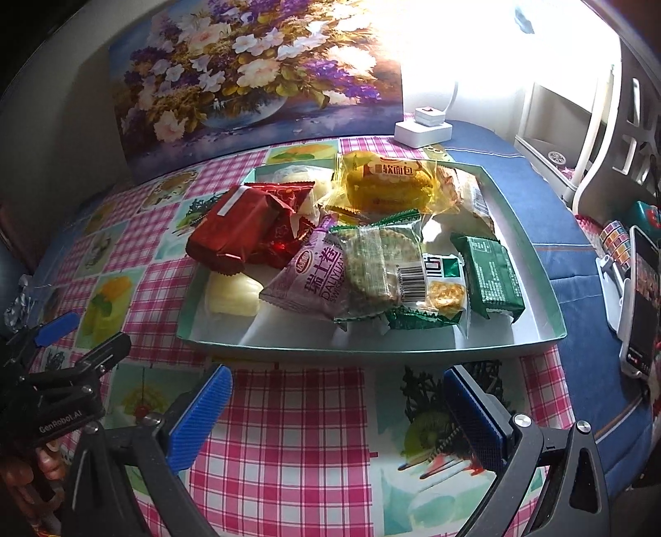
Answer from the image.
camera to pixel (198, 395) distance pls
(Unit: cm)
7.8

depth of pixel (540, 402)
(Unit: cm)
13.3

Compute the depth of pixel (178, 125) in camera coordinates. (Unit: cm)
34.9

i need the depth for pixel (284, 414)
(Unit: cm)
15.4

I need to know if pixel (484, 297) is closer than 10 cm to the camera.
no

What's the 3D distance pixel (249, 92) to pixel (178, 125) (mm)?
161

